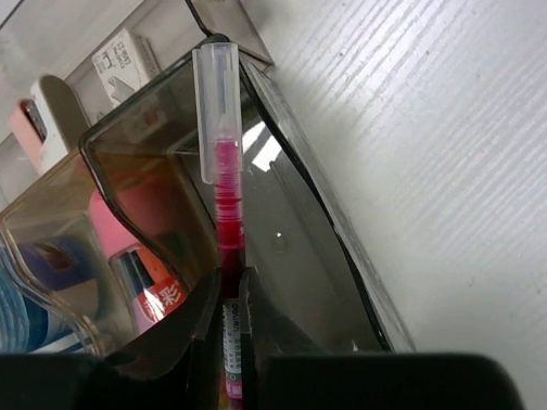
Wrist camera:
Let me know the depth of pixel [48, 116]. Estimated at 23.8 cm.
Which one's nearer, pixel [206, 91] or pixel [61, 226]? Pixel [206, 91] is closer.
How far would I have to move to get from pixel [206, 91] to pixel [48, 116] in a straight line? Estimated: 15.5 cm.
Pixel [61, 226] is how far from pixel [199, 329]? That's roughly 19.5 cm.
I'd like the distance from the camera to pixel [156, 320]. 20.2 cm, roughly.
Distance from camera to pixel [385, 113] minus distance to pixel [199, 329]: what is it? Around 11.0 cm, I think.
